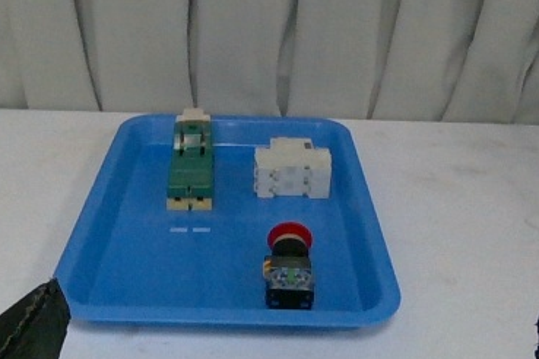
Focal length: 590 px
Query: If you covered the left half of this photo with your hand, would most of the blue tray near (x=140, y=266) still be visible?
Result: no
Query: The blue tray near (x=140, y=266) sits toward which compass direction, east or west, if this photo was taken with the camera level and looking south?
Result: east
